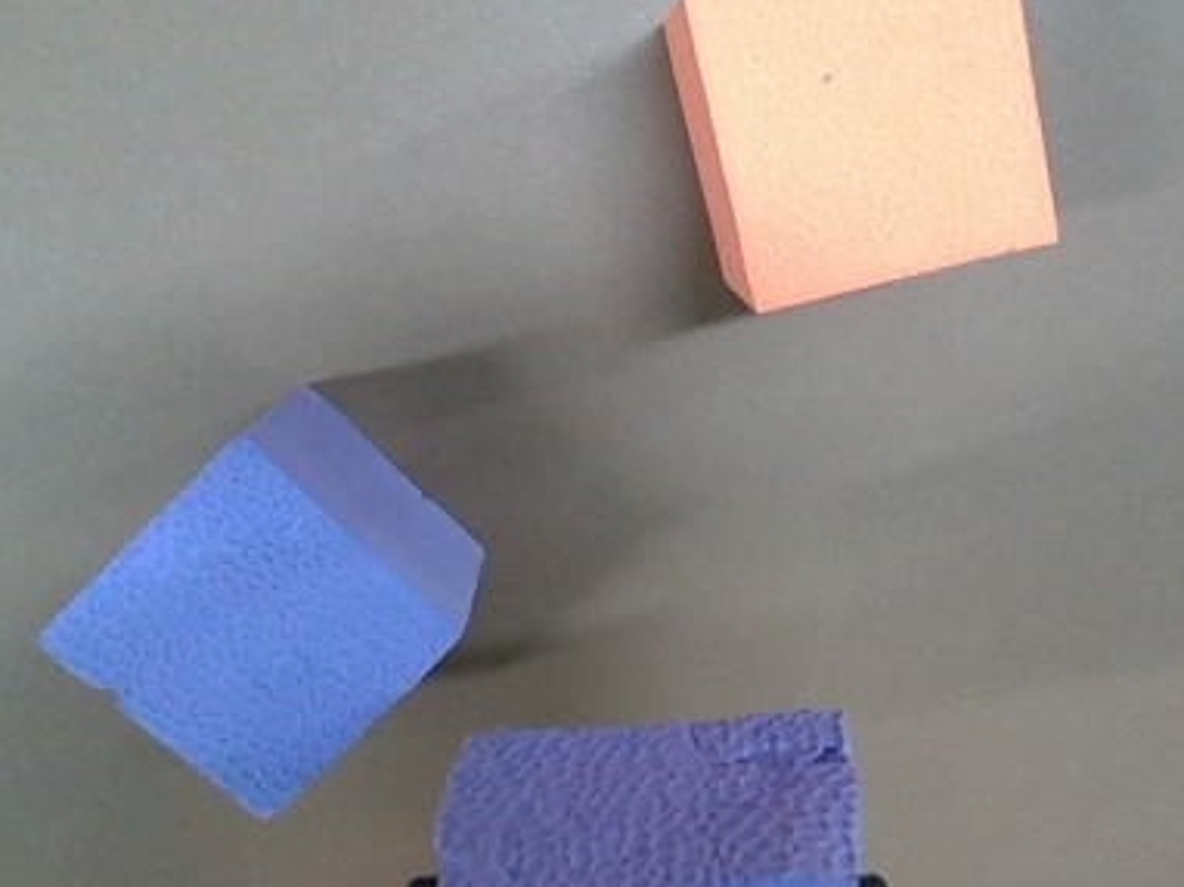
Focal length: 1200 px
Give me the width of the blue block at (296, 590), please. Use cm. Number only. 7.4
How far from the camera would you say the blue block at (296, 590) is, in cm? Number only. 23.5
